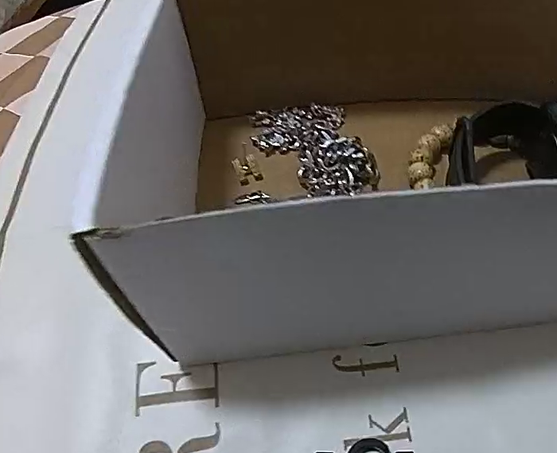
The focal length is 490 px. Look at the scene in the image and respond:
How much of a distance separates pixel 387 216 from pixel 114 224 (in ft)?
0.192

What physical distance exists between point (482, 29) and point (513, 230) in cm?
12.5

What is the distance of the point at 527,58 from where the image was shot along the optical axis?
0.191m

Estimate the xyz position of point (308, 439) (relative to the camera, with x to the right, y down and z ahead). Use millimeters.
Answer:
(8, 60, 129)

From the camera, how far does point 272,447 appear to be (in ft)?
0.423

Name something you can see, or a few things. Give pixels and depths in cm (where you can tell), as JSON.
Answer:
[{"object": "beaded bracelet", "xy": [426, 158]}, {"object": "white cardboard box", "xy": [421, 276], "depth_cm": 11.2}, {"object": "silver chain", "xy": [325, 157]}, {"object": "black watch", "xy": [524, 145], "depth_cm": 17.6}]

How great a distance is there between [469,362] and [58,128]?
0.739 feet

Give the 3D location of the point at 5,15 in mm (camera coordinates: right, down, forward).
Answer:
(-347, -283, 506)

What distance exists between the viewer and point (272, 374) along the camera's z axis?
143 mm

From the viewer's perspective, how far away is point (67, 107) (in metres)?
0.251

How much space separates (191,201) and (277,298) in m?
0.078

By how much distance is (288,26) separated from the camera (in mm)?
184

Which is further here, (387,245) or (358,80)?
(358,80)

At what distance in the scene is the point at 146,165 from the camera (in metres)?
0.132

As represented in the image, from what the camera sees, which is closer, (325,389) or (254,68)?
(325,389)

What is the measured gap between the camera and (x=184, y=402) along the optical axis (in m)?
0.141

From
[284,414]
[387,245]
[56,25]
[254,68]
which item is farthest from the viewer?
[56,25]

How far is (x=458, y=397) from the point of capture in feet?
0.429
